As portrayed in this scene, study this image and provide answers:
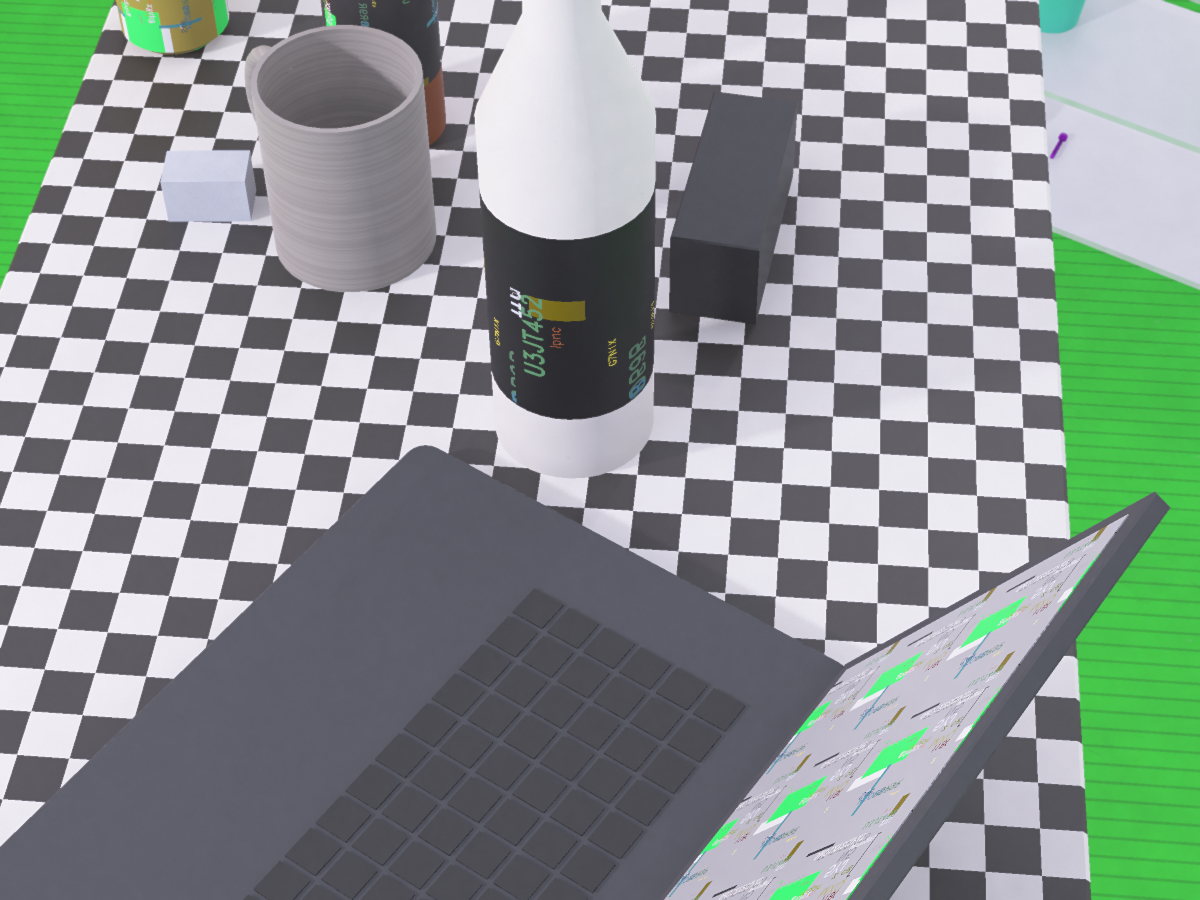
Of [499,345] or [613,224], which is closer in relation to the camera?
[613,224]

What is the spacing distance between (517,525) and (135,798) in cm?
21.1

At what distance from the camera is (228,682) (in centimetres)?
97.7

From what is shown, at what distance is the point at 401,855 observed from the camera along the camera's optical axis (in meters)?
0.917

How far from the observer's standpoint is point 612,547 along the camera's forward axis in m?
1.026

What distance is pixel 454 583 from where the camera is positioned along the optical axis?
3.322ft

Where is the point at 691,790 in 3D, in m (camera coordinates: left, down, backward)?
(-0.037, 0.139, -0.937)

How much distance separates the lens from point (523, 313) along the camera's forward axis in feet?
3.277

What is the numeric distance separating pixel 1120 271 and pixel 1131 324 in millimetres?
76

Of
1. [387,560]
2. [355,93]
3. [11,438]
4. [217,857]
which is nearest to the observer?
[217,857]

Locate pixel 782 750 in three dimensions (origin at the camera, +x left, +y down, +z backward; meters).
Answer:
(-0.075, 0.123, -0.940)

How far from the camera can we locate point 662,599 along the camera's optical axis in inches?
39.57

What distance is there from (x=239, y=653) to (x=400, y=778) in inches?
3.87

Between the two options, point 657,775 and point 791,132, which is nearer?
point 657,775

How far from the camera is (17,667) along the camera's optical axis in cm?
99.9

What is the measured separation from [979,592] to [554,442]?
242 mm

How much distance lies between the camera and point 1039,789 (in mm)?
950
